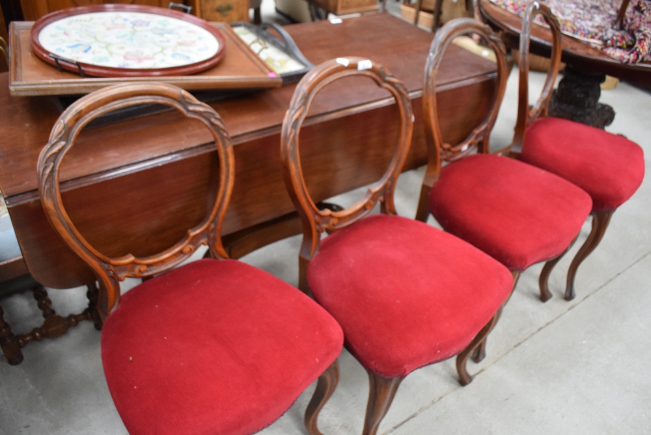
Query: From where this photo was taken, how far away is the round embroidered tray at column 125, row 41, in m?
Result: 1.697 metres.
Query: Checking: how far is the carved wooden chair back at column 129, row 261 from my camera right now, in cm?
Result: 148.1 centimetres.
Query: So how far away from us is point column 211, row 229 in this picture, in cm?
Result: 159.9 centimetres.
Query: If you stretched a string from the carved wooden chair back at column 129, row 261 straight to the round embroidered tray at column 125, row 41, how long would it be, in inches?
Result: 22.7 inches.
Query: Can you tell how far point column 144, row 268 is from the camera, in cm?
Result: 152.1 centimetres.
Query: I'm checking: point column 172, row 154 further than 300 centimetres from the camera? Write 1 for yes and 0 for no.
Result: 0
